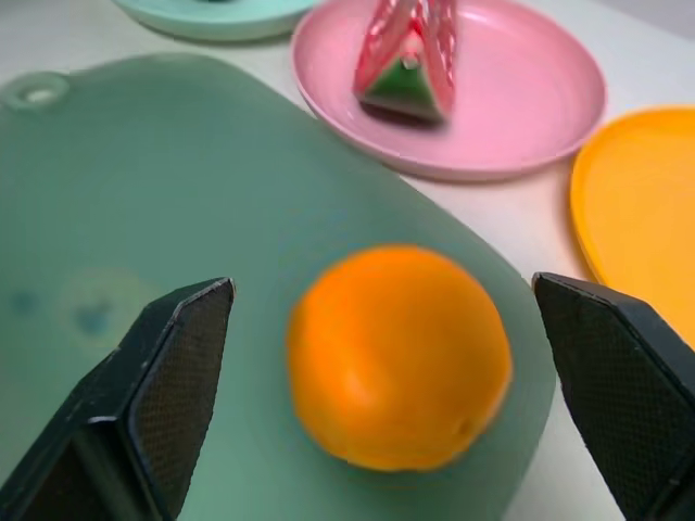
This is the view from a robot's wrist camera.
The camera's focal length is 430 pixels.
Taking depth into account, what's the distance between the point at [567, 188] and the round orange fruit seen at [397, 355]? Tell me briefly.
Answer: About 179 mm.
